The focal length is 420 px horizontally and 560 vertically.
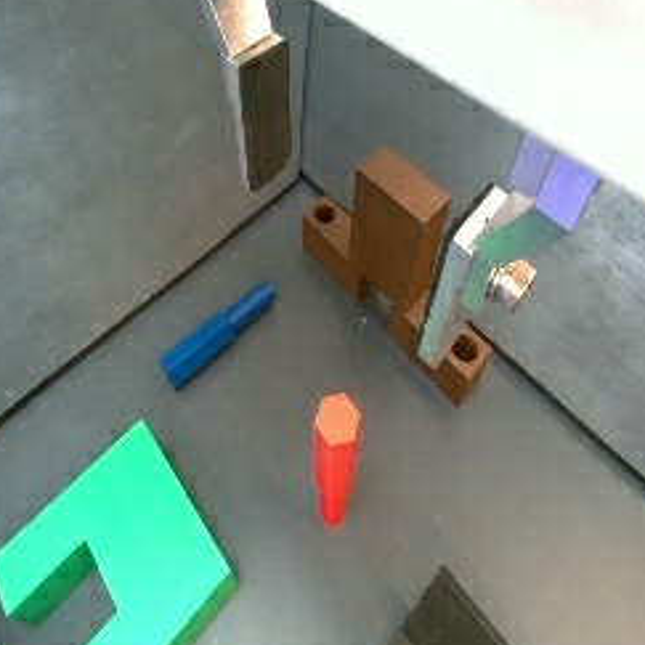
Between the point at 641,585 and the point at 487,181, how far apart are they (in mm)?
237

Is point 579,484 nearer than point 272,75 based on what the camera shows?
No

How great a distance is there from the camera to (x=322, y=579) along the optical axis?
0.855ft

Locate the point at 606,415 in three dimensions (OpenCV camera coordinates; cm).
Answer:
(20.5, 5.1, 30.1)

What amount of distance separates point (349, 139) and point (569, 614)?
1.100 feet

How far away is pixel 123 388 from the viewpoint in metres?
0.320

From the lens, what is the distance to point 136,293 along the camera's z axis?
1.143ft

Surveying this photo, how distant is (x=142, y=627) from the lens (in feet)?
0.719

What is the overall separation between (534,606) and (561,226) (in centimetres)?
23.4

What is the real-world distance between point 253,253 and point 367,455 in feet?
0.587

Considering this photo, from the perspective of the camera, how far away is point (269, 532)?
0.273 metres

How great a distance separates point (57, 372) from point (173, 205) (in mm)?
140

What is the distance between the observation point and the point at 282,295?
36.7 cm

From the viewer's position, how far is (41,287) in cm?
31.0

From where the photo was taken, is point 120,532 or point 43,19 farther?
point 43,19

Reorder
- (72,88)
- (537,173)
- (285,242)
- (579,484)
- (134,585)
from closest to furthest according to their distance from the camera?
1. (537,173)
2. (134,585)
3. (579,484)
4. (72,88)
5. (285,242)

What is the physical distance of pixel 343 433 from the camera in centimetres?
19.8

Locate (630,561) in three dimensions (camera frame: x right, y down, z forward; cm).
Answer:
(20.0, 11.7, 27.0)

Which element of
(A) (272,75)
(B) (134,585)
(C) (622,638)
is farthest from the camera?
(C) (622,638)

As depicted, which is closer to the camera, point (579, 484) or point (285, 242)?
point (579, 484)

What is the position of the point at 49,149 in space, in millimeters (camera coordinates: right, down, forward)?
(-207, -98, 309)

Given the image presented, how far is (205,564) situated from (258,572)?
4.1 cm

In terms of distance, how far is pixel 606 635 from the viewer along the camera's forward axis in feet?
0.820
